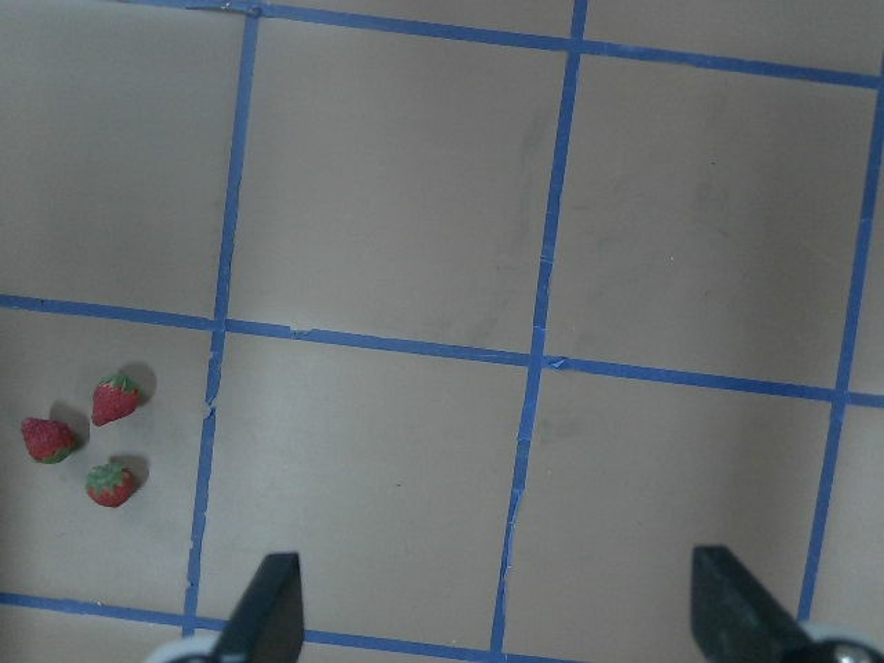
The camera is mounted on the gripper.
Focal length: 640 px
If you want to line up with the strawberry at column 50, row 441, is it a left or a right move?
left

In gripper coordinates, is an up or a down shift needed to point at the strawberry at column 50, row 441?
down

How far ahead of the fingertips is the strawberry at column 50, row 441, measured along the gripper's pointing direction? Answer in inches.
11.9in

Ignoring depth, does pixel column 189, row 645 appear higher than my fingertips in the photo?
no

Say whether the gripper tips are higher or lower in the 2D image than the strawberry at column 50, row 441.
lower

